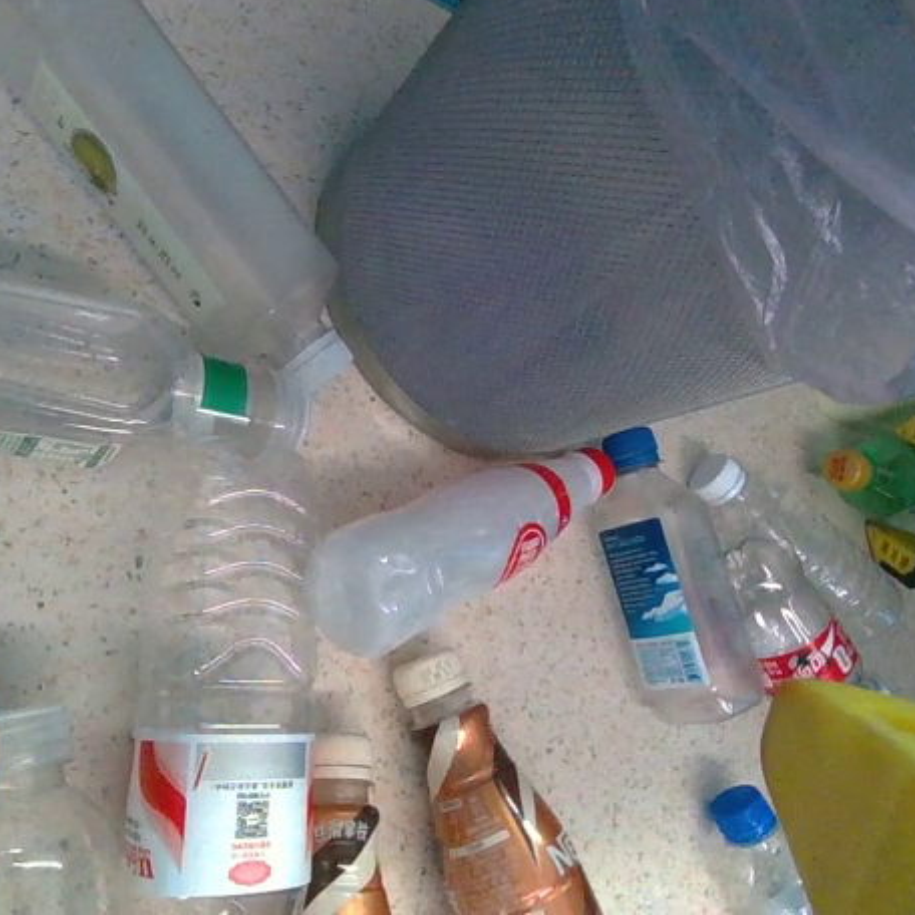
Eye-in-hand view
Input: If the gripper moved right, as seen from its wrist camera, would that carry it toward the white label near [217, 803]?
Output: no
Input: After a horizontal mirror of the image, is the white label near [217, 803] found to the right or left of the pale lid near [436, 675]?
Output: right
